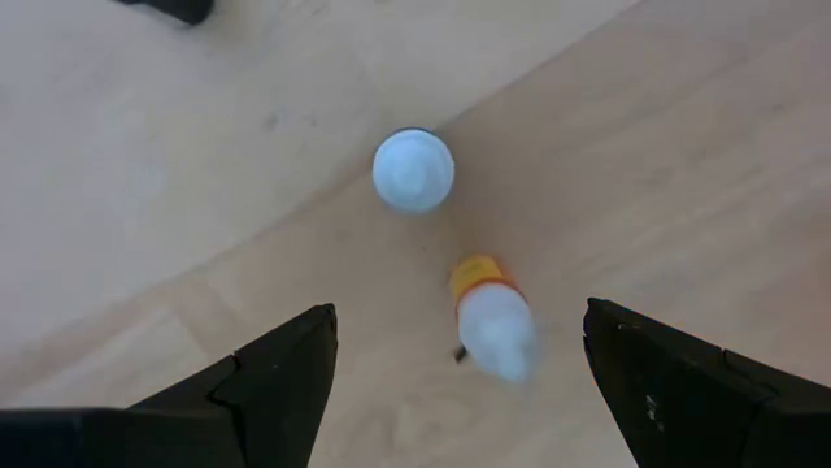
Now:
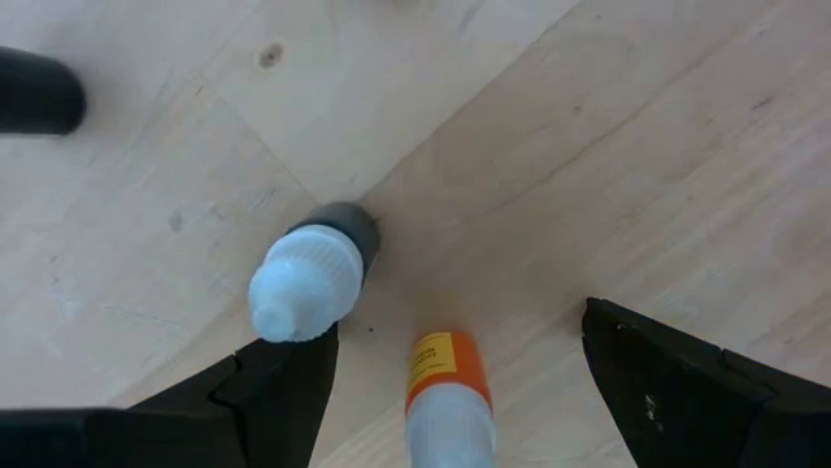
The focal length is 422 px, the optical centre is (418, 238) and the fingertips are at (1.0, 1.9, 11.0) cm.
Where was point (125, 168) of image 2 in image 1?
[235, 68]
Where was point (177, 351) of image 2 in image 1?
[249, 236]
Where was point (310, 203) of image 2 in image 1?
[393, 125]
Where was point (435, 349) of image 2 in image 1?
[480, 265]
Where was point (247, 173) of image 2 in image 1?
[342, 92]
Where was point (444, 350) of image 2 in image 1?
[489, 266]
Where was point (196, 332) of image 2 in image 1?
[273, 220]
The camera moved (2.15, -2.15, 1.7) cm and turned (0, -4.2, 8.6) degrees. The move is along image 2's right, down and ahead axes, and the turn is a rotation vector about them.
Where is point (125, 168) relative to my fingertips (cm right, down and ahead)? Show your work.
In image 1: (235, 68)
Lens distortion: small
Corrected for the turn = (235, 68) rotated by (0, 4.2, -8.6) degrees = (248, 99)
Parallax in x = 248 - 125 = 123 px
Pixels from centre = 248 - 418 = -170 px
Depth = (focal length × move right - pixels from centre × move ahead) / parallax = (422 × 2.15 - (-170) × 1.7) / 123 = (907.3 - (-289)) / 123 = 1196.3 / 123 = 9.7 cm
Right of the camera = (x - centre x) × depth / focal length = (125 - 418) × 9.7 / 422 = -6.7 cm
Down from the camera = (y - centre y) × depth / focal length = (168 - 238) × 9.7 / 422 = -1.6 cm
Offset = (right, down, depth) - fingertips = (-6.7, -1.6, 9.7) - (1.0, 1.9, 11.0) = (-7.7, -3.5, -1.3) cm
Would closing now pinch that exact spot? no
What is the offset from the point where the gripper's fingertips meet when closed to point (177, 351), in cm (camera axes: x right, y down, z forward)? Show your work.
In image 1: (249, 236)
Lens distortion: small
Corrected for the turn = (249, 236) rotated by (0, 4.2, -8.6) degrees = (285, 258)
Parallax in x = 285 - 177 = 108 px
Pixels from centre = 285 - 418 = -133 px
Depth = (focal length × move right - pixels from centre × move ahead) / parallax = (422 × 2.15 - (-133) × 1.7) / 108 = (907.3 - (-226.1)) / 108 = 1133.4 / 108 = 10.5 cm
Right of the camera = (x - centre x) × depth / focal length = (177 - 418) × 10.5 / 422 = -6.0 cm
Down from the camera = (y - centre y) × depth / focal length = (351 - 238) × 10.5 / 422 = 2.8 cm
Offset = (right, down, depth) - fingertips = (-6.0, 2.8, 10.5) - (1.0, 1.9, 11.0) = (-7.0, 0.9, -0.5) cm
Would closing now pinch that exact spot? no
